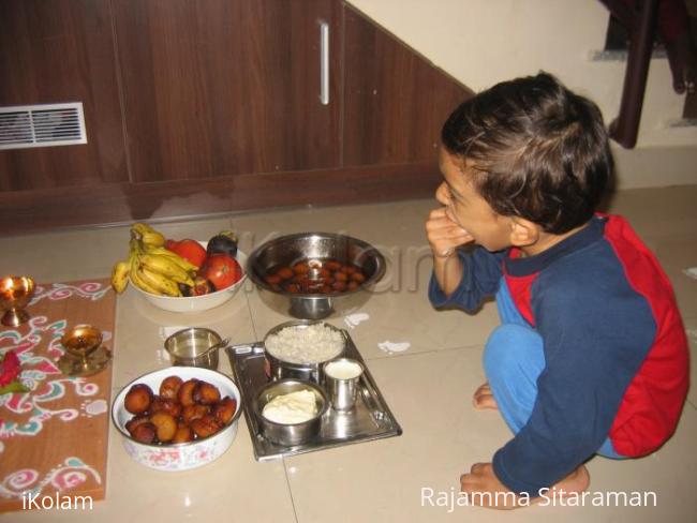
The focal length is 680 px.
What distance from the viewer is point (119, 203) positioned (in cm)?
219

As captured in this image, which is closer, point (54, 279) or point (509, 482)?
point (509, 482)

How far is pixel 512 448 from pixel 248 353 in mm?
688

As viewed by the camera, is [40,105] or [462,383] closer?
[462,383]

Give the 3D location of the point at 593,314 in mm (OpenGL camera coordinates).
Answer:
(342, -74, -952)

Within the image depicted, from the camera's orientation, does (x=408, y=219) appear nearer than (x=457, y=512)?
No

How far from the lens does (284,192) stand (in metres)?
2.33

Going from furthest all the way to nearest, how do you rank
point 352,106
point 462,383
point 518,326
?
point 352,106 > point 462,383 > point 518,326

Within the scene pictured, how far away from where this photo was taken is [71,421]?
133cm

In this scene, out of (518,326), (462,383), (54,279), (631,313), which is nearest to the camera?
(631,313)

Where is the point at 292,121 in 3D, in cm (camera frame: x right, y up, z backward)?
(-18, 46, -221)

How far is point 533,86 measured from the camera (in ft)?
3.24

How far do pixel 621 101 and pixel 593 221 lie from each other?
63.8 inches

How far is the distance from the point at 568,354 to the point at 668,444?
574mm

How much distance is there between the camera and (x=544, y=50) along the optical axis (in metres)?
2.37

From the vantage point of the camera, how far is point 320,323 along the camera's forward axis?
59.3 inches

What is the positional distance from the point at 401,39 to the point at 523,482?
156 centimetres

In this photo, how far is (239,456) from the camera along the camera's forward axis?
128 centimetres

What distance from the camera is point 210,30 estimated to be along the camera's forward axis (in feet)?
6.61

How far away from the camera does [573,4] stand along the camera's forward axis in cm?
231

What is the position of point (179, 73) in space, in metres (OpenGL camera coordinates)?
(-0.51, 0.56, -2.04)

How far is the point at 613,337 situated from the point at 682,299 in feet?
3.47

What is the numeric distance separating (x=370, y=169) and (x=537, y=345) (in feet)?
4.45
